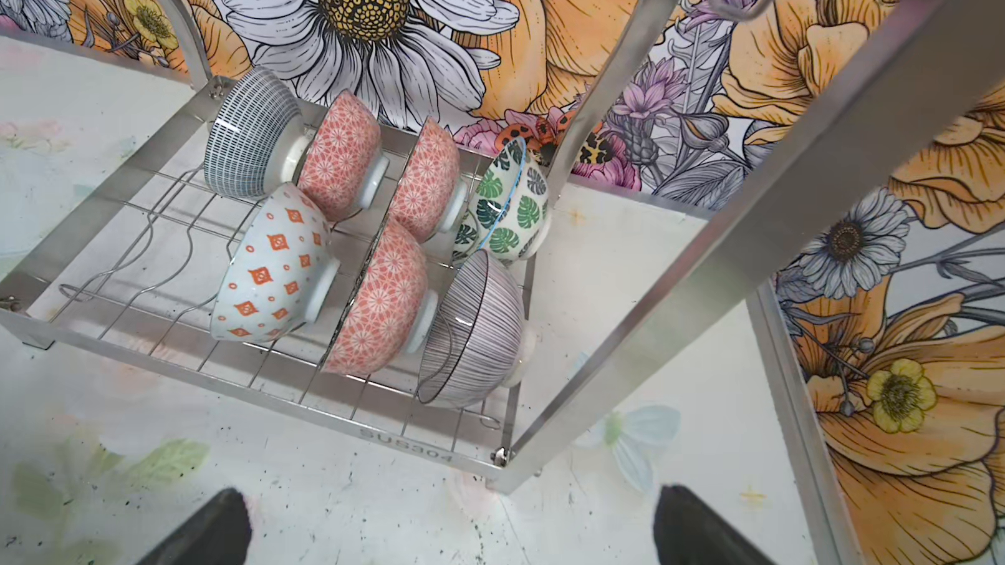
Prompt: Moving the grey striped bowl located at 247,135 which way, right or left, would make it less off-centre in the picture?
Response: right

Prompt: If the grey striped bowl located at 247,135 is the target, which direction of camera turn would correct the aim, left or right?
Response: left

